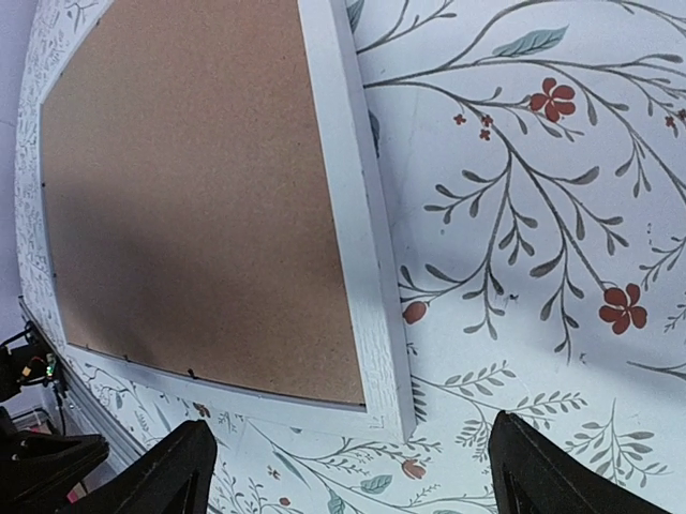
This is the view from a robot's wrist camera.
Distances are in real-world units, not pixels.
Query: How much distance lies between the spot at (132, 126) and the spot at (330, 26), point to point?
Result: roughly 162 mm
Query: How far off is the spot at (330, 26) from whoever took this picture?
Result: roughly 126 mm
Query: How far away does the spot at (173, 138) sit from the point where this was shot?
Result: roughly 186 mm
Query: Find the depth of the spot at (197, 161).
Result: roughly 178 mm
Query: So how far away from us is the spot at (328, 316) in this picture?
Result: roughly 149 mm
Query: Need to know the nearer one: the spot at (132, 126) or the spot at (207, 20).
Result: the spot at (207, 20)
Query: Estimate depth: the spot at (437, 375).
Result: roughly 139 mm
